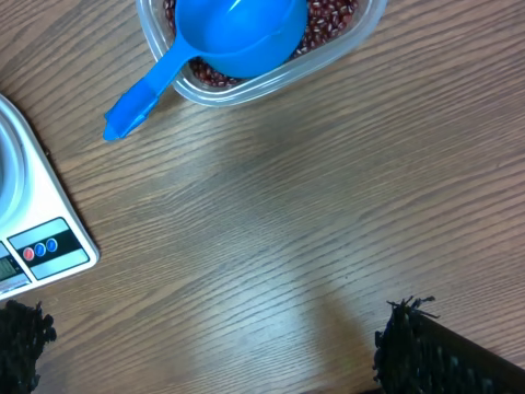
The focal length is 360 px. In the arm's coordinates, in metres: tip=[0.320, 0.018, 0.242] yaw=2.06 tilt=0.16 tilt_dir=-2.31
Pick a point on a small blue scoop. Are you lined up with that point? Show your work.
Small blue scoop: pixel (244, 33)
Spot straight below the gripper: (231, 159)
Offset right in the image ≈ 0.007 m
Offset up in the image ≈ 0.099 m
Image right, in the arm's axes = (cos(yaw), sin(yaw)) = (cos(2.06), sin(2.06)) = (-0.470, 0.883)
Image up, in the arm's axes = (-sin(yaw), cos(yaw)) = (-0.883, -0.470)
Move = offset right * image right + offset up * image up = 0.007 * (-0.470, 0.883) + 0.099 * (-0.883, -0.470) = (-0.091, -0.040) m
Goal = tip + move = (0.320, 0.018) + (-0.091, -0.040) = (0.229, -0.022) m
Length of the move = sqrt((-0.091)^2 + (-0.040)^2) = 0.099 m
Lined up (within 0.02 m)? 0.099 >= 0.02, so no
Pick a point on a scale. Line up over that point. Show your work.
Scale: pixel (33, 247)
Spot straight below the gripper: (231, 159)
Offset right in the image ≈ -0.198 m
Offset up in the image ≈ -0.091 m
Image right, in the arm's axes = (cos(yaw), sin(yaw)) = (cos(2.06), sin(2.06)) = (-0.470, 0.883)
Image up, in the arm's axes = (-sin(yaw), cos(yaw)) = (-0.883, -0.470)
Move = offset right * image right + offset up * image up = -0.198 * (-0.470, 0.883) + (-0.091) * (-0.883, -0.470) = (0.173, -0.132) m
Goal = tip + move = (0.320, 0.018) + (0.173, -0.132) = (0.493, -0.114) m
Length of the move = sqrt(0.173^2 + (-0.132)^2) = 0.218 m
Lined up before the move (within 0.02 m)? 0.218 >= 0.02, so no
